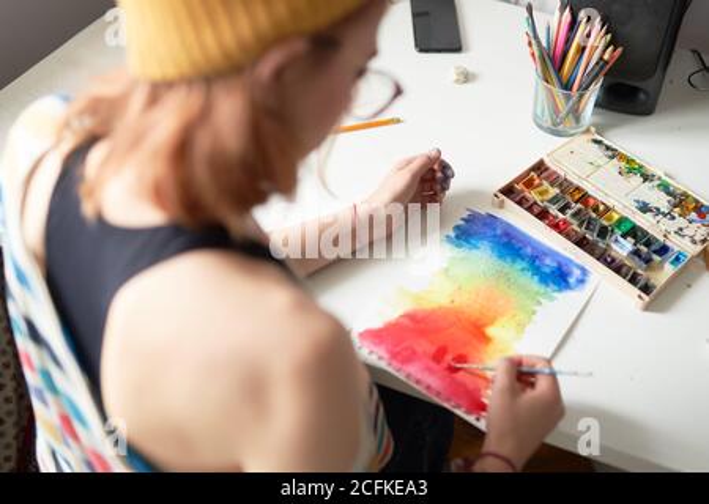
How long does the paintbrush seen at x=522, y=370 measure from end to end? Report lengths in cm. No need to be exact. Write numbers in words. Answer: Fifteen centimetres
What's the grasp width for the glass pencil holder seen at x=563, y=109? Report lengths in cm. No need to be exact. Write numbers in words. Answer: Eight centimetres
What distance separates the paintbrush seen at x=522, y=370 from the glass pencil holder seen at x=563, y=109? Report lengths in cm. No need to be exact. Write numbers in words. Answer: Forty centimetres
